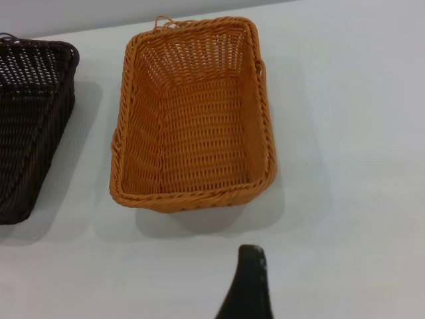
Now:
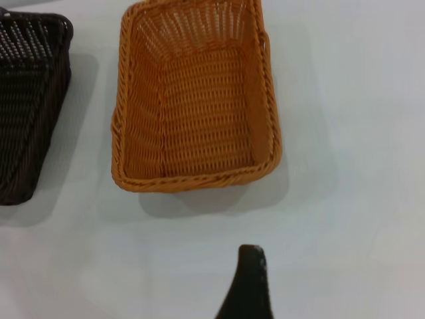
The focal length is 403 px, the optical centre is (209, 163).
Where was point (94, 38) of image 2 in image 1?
[99, 68]
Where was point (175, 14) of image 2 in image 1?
[177, 44]
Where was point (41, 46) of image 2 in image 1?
[47, 73]
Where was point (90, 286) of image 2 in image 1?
[83, 305]
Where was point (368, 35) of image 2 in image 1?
[360, 68]
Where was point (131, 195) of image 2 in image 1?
[127, 215]
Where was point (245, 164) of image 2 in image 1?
[241, 183]
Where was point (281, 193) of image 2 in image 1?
[277, 214]
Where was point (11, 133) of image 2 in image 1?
[13, 154]
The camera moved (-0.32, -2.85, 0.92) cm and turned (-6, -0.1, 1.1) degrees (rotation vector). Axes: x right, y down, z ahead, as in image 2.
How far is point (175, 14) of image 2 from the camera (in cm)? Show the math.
Match in image 1: (177, 44)
Lens distortion: small
With the camera's turn undone = (177, 44) rotated by (6, 0.1, -1.1) degrees = (174, -3)
Disparity in y = -3 - 14 = -17 px
Pixels from centre = -3 - 163 = -166 px
Depth = (focal length * move down - pixels from centre * move ahead) / disparity = (403 * (-2.85) - (-166) * 0.92) / (-17) = (-1148.55 - (-152.72)) / (-17) = -995.83 / (-17) = 58.6 cm
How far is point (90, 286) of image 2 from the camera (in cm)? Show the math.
Match in image 1: (83, 305)
Lens distortion: small
With the camera's turn undone = (83, 305) rotated by (6, 0.1, -1.1) degrees = (90, 261)
Disparity in y = 261 - 286 = -25 px
Pixels from centre = 261 - 163 = 98 px
Depth = (focal length * move down - pixels from centre * move ahead) / disparity = (403 * (-2.85) - 98 * 0.92) / (-25) = (-1148.55 - 90.16) / (-25) = -1238.71 / (-25) = 49.5 cm
